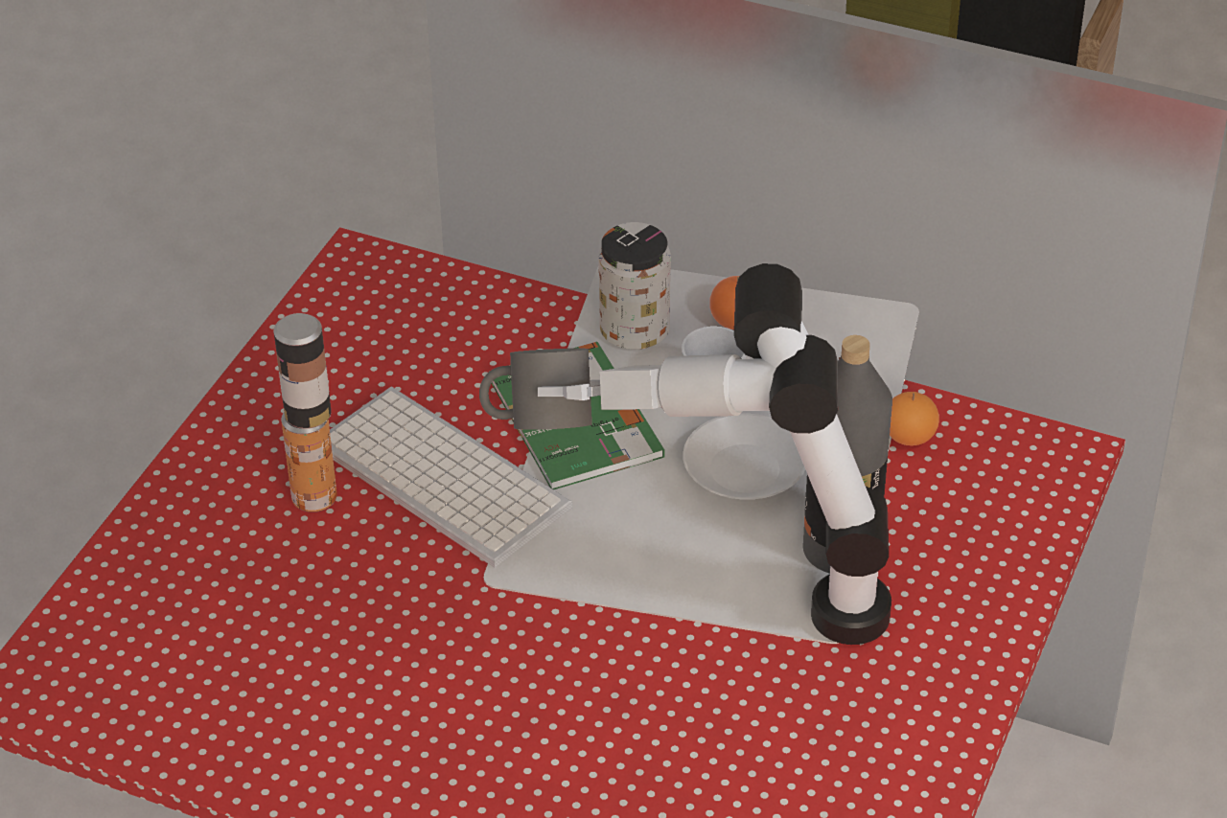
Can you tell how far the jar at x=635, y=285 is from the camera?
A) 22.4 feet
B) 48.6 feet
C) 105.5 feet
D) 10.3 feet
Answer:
D) 10.3 feet
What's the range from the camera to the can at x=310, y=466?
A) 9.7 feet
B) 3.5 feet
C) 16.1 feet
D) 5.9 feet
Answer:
A) 9.7 feet
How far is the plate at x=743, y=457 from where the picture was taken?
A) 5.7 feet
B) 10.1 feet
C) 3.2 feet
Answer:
B) 10.1 feet
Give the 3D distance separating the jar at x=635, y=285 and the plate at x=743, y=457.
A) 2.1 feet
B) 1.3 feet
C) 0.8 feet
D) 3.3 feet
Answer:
C) 0.8 feet
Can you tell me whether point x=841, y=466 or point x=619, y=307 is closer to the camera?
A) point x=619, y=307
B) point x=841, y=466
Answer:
B) point x=841, y=466
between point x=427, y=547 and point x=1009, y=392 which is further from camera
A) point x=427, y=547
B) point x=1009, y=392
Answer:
B) point x=1009, y=392
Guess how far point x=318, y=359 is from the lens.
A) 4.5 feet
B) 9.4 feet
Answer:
B) 9.4 feet
